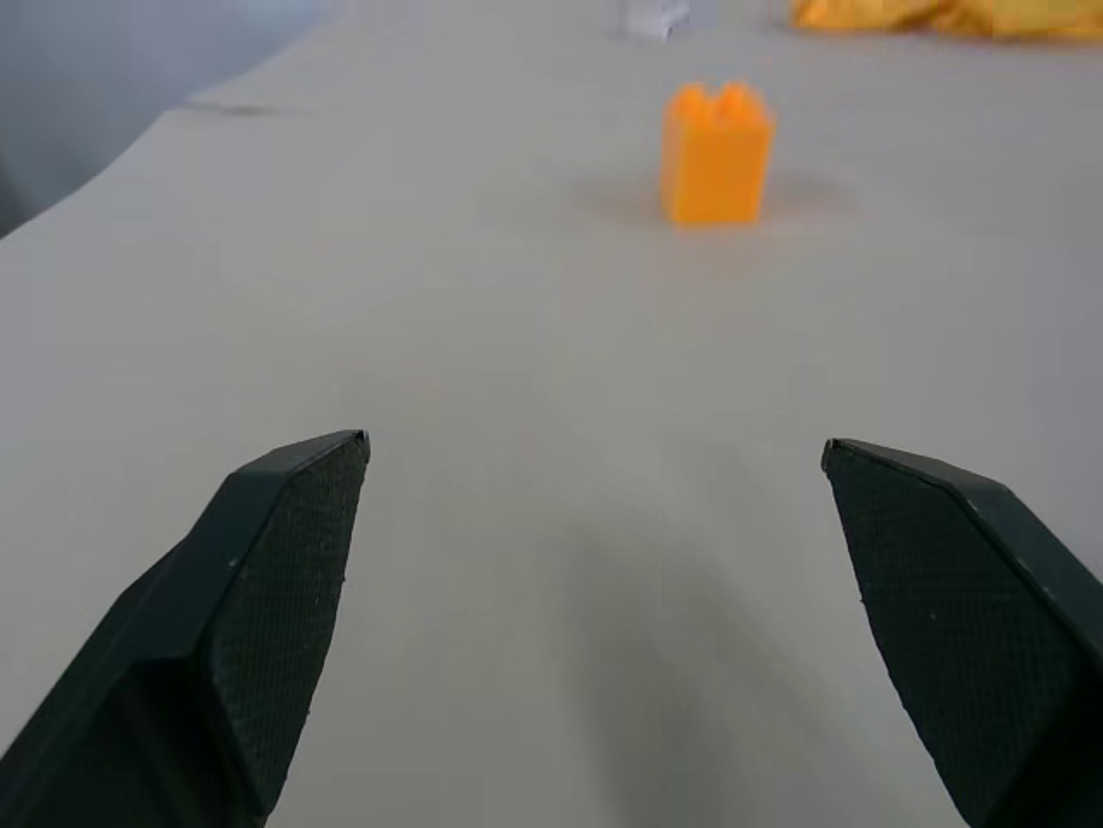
| viewer distance to the orange-yellow cube | 9 inches |
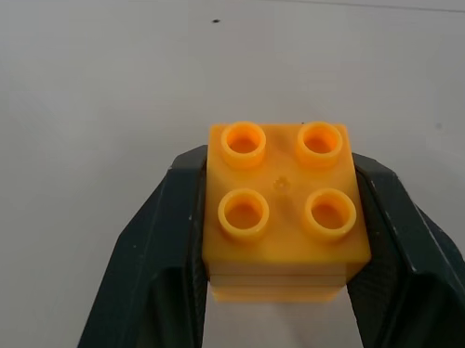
| viewer distance to the orange-yellow cube | 3 inches |
